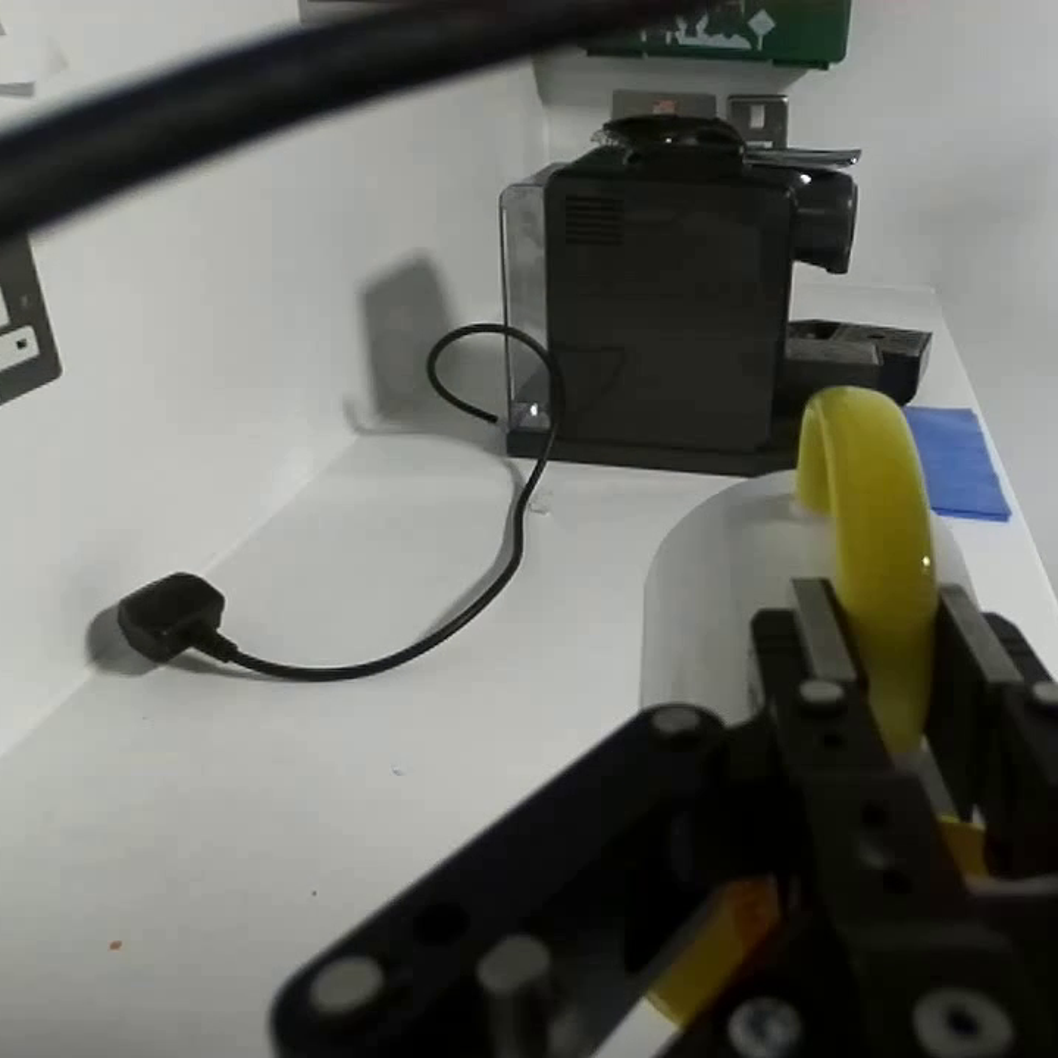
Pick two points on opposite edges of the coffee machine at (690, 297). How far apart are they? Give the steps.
Actual size ≈ 25.4 cm
Endpoints: (549, 347), (851, 242)
Apparent size = √((851 - 549)² + (347 - 242)²) = 320 px
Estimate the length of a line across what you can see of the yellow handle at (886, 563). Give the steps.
Actual size ≈ 1.7 cm
Endpoints: (832, 582), (933, 548)
Apparent size = √((933 - 832)² + (582 - 548)²) = 107 px
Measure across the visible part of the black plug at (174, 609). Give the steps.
Actual size ≈ 4.8 cm
Endpoints: (174, 573), (176, 656)
Apparent size = √((176 - 174)² + (656 - 573)²) = 83 px
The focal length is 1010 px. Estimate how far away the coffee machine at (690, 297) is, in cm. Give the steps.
Distance = focal length · actual size / apparent size = 1010 · 25.4 / 320 = 80.2 cm
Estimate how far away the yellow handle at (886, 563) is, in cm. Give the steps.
Distance = focal length · actual size / apparent size = 1010 · 1.7 / 107 = 16.0 cm
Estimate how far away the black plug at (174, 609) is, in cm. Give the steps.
Distance = focal length · actual size / apparent size = 1010 · 4.8 / 83 = 58.4 cm
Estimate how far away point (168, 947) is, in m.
0.410
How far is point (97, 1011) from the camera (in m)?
0.383
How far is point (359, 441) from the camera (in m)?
0.885
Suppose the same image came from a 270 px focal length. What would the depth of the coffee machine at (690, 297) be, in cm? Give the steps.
Distance = focal length · actual size / apparent size = 270 · 25.4 / 320 = 21.4 cm
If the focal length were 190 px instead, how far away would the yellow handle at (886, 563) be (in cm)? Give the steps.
Distance = focal length · actual size / apparent size = 190 · 1.7 / 107 = 3.0 cm
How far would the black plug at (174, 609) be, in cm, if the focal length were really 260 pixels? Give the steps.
Distance = focal length · actual size / apparent size = 260 · 4.8 / 83 = 15.0 cm
